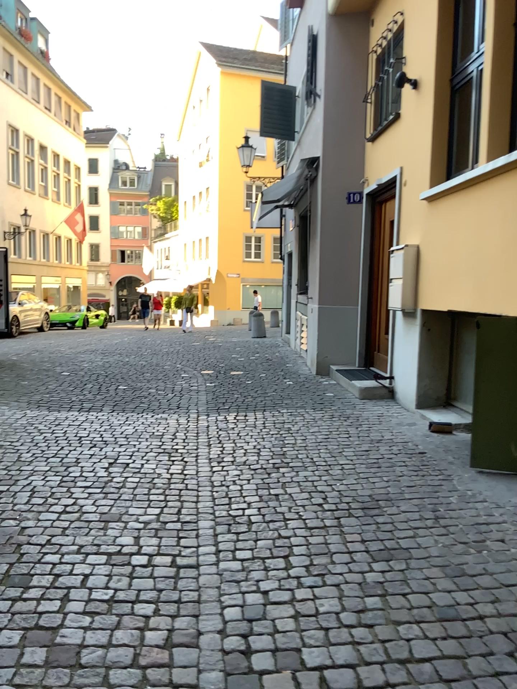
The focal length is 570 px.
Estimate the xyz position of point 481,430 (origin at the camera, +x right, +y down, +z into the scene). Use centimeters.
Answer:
(152, 63, 386)

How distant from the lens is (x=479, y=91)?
13.8 feet

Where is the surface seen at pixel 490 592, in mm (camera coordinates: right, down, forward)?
(960, 1053, 2359)

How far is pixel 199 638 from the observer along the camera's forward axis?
81.9 inches

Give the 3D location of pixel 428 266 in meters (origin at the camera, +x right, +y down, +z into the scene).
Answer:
(1.46, -0.60, 4.90)

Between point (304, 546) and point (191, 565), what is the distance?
57 centimetres

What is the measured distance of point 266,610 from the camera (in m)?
2.25

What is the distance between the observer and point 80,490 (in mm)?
3461

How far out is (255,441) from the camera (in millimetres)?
4727

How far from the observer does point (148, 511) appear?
3.21m

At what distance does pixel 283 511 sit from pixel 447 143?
3191 mm

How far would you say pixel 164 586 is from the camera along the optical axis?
241 cm

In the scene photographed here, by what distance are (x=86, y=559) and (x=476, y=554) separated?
1.81 metres

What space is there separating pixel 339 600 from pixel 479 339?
2219 mm

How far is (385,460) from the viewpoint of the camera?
13.6 ft

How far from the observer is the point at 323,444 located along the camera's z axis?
4605 mm

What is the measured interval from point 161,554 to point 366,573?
95cm

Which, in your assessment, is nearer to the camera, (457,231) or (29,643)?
(29,643)

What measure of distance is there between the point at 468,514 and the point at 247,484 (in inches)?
52.8
